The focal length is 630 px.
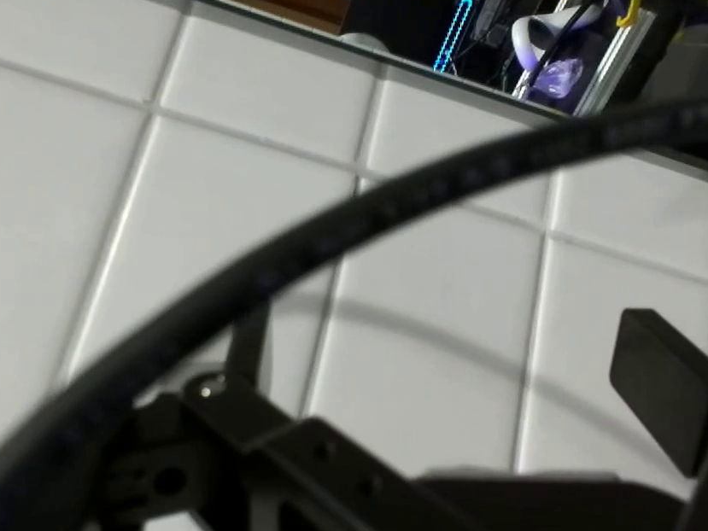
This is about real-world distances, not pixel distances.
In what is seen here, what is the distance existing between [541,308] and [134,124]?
151mm

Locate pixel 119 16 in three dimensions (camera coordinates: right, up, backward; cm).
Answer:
(-7.7, 8.2, -20.2)

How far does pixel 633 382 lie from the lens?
0.154 m

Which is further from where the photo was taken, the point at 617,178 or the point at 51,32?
the point at 617,178

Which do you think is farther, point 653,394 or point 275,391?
point 275,391

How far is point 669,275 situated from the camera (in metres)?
0.243

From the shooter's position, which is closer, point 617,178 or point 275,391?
point 275,391

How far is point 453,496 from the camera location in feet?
0.286

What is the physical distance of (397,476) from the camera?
8.6cm

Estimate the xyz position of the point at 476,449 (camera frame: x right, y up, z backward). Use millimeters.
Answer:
(40, -60, -207)

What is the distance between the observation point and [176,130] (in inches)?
7.85

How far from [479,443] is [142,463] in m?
0.130

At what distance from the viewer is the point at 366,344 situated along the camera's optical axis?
8.06 inches

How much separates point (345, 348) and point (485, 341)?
0.162 ft

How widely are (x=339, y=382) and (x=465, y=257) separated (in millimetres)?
63

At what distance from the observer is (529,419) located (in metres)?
0.214

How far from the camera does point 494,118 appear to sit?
0.768 feet

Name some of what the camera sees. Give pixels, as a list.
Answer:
- black cable [379,208]
